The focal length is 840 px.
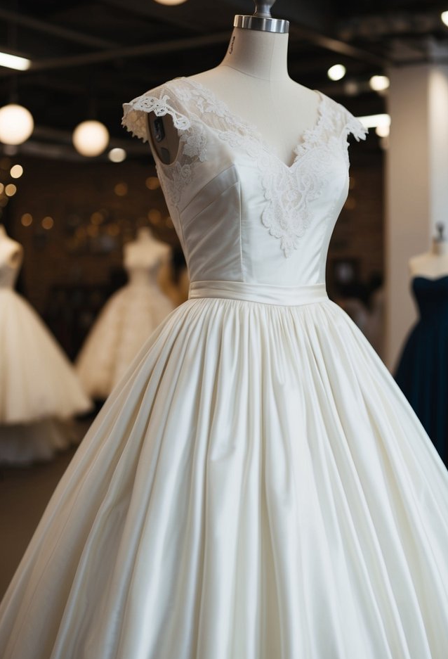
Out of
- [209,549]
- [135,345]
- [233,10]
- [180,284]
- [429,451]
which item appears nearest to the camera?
[209,549]

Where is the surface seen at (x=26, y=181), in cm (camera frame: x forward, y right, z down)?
(1265, -294, -220)

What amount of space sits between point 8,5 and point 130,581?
5939mm

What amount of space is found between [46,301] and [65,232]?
107 cm

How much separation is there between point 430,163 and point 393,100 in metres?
0.65

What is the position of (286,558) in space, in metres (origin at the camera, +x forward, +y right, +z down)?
(1.62, 0.12, 0.44)

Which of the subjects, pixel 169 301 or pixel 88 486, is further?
pixel 169 301

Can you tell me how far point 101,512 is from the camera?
1792 millimetres

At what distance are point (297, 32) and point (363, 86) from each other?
1.29m

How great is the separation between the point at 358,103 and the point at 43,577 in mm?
8441

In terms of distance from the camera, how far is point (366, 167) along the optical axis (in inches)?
428

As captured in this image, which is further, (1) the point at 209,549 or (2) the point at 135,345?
(2) the point at 135,345

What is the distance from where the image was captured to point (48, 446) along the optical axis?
264 inches

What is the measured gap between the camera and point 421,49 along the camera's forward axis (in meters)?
6.62

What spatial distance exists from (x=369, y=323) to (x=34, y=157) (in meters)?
5.81

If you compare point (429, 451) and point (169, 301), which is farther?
point (169, 301)

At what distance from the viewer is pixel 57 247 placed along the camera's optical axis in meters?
12.6

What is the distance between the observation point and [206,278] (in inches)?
80.1

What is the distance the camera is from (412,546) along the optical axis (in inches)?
70.8

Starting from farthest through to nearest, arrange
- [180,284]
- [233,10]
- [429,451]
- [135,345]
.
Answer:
[180,284] > [135,345] > [233,10] > [429,451]

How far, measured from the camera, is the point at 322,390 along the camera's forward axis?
1.89 meters

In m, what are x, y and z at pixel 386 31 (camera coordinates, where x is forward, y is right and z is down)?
(6.07, 1.17, -2.14)

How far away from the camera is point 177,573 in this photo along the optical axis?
1675mm
